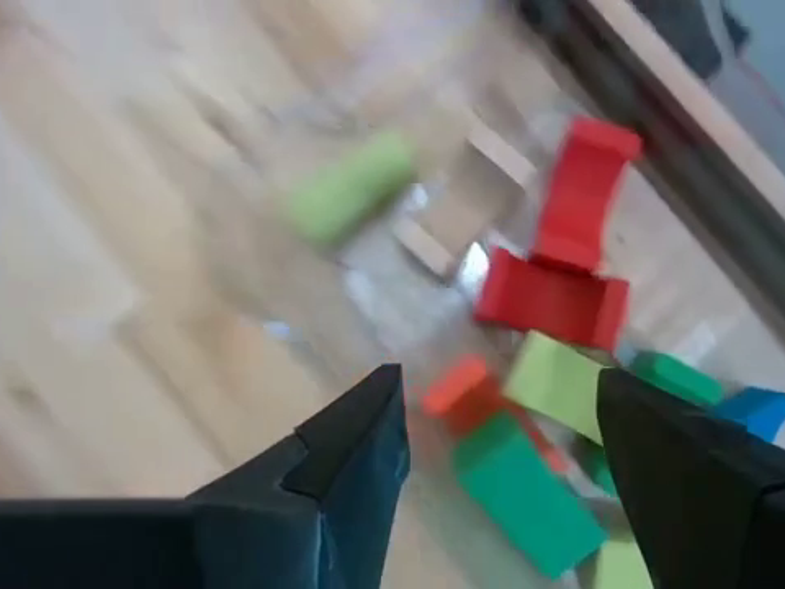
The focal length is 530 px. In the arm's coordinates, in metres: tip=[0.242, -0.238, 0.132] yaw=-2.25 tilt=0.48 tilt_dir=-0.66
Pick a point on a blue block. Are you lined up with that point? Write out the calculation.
Blue block: at (758, 408)
Where the gripper would land: (484, 375)
Offset right in the image ≈ 0.110 m
Offset up in the image ≈ -0.012 m
Image right, in the arm's axes = (cos(yaw), sin(yaw)) = (cos(-2.25), sin(-2.25)) = (-0.628, -0.778)
Image up, in the arm's axes = (-sin(yaw), cos(yaw)) = (0.778, -0.628)
Move = offset right * image right + offset up * image up = 0.110 * (-0.628, -0.778) + (-0.012) * (0.778, -0.628) = (-0.078, -0.078) m
Goal = tip + move = (0.242, -0.238) + (-0.078, -0.078) = (0.164, -0.316) m
Distance to move = sqrt((-0.078)^2 + (-0.078)^2) = 0.110 m
Lined up (within 0.02 m)? 0.110 >= 0.02, so no
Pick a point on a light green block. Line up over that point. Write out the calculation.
Light green block: at (553, 378)
Where the gripper would land: (484, 375)
Offset right in the image ≈ 0.028 m
Offset up in the image ≈ -0.001 m
Image right, in the arm's axes = (cos(yaw), sin(yaw)) = (cos(-2.25), sin(-2.25)) = (-0.628, -0.778)
Image up, in the arm's axes = (-sin(yaw), cos(yaw)) = (0.778, -0.628)
Move = offset right * image right + offset up * image up = 0.028 * (-0.628, -0.778) + (-0.001) * (0.778, -0.628) = (-0.018, -0.021) m
Goal = tip + move = (0.242, -0.238) + (-0.018, -0.021) = (0.224, -0.259) m
Distance to move = sqrt((-0.018)^2 + (-0.021)^2) = 0.028 m
Lined up to begin with (within 0.02 m)? 0.028 >= 0.02, so no
